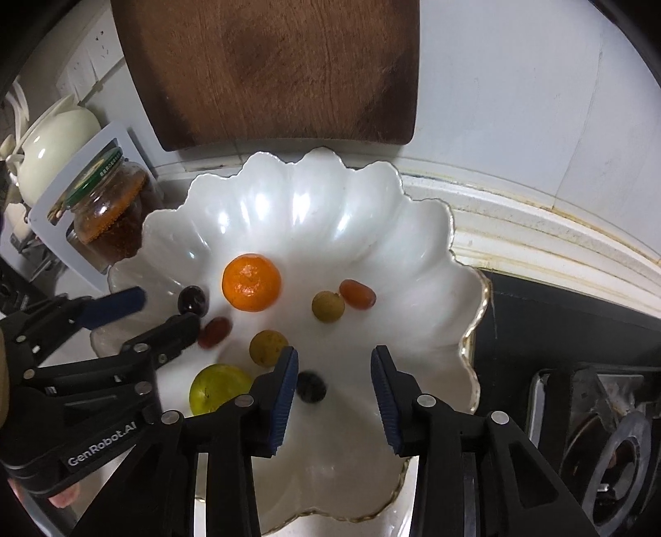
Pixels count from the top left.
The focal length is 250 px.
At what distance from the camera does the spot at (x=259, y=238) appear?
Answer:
Maybe 23.4 centimeters.
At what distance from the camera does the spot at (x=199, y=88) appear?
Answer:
Maybe 14.7 centimeters.
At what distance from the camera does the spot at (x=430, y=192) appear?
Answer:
Maybe 21.3 centimeters.
